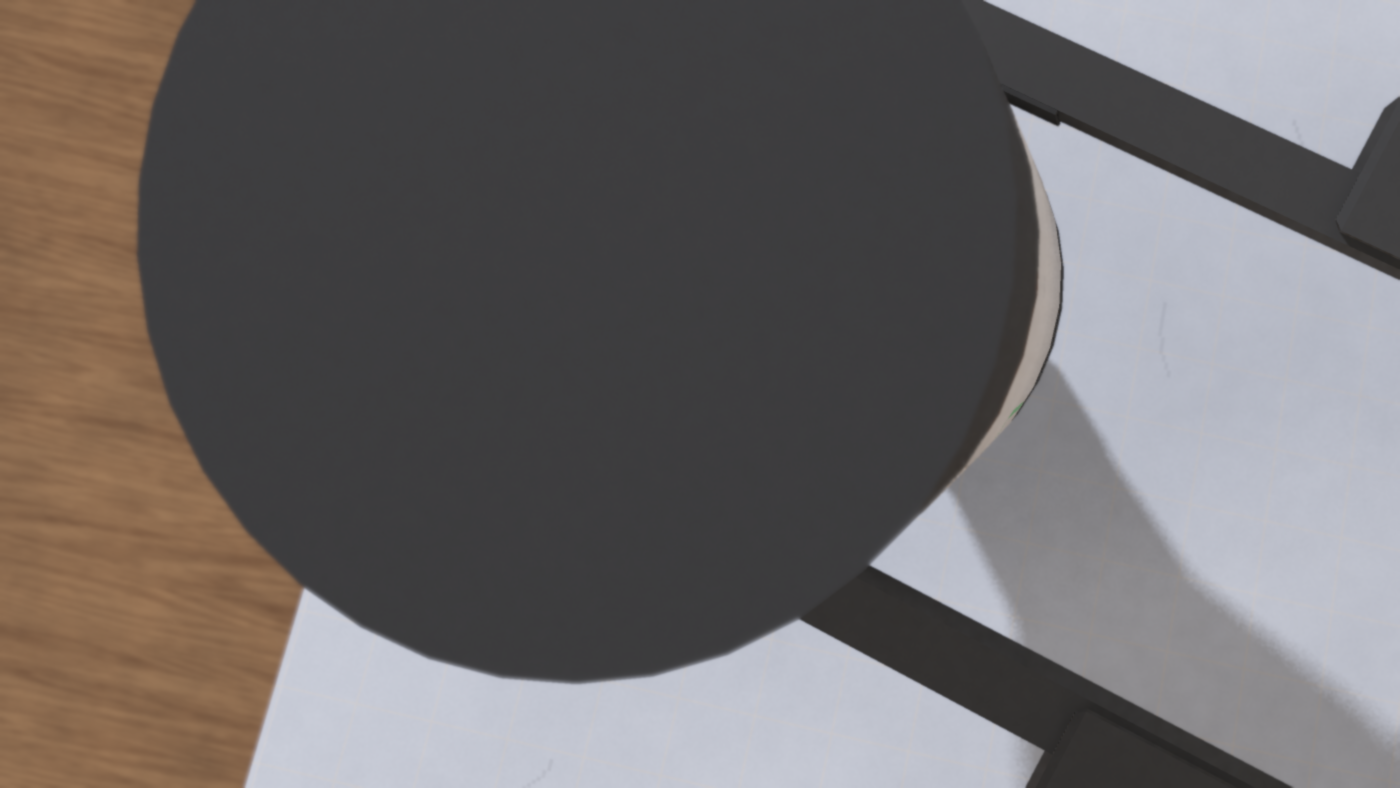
- At what distance from the camera does the spot at pixel (932, 227) appear?
- around 0.115 m
- Estimate the distance between the camera and the bottle seen at (588, 305).
- around 0.120 m
- Tell me the distance between the camera and the spot at pixel (29, 639).
- around 1.170 m
- how far the bottle seen at (588, 305) from the spot at pixel (1213, 92)
- around 0.294 m
